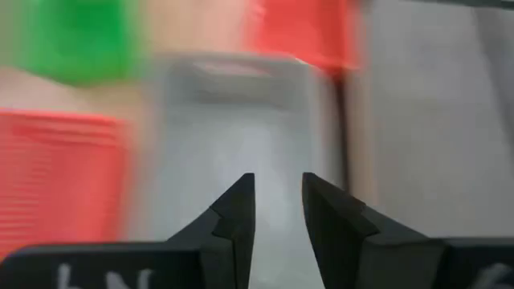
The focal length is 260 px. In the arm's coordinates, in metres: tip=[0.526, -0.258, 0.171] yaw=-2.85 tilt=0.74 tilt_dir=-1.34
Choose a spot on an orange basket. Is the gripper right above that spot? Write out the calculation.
Orange basket: pixel (63, 151)
Spot straight below the gripper: (259, 224)
Gap right in the image ≈ -0.213 m
Gap up in the image ≈ 0.073 m
Image right, in the arm's axes = (cos(yaw), sin(yaw)) = (cos(-2.85), sin(-2.85)) = (-0.958, -0.287)
Image up, in the arm's axes = (-sin(yaw), cos(yaw)) = (0.287, -0.958)
Move = gap right × image right + gap up × image up = -0.213 × (-0.958, -0.287) + 0.073 × (0.287, -0.958) = (0.225, -0.009) m
New position = tip + move = (0.526, -0.258) + (0.225, -0.009) = (0.751, -0.267) m
Distance to move = √(0.225² + (-0.009)²) = 0.225 m
Lined up (within 0.02 m)? 0.225 ≥ 0.02, so no
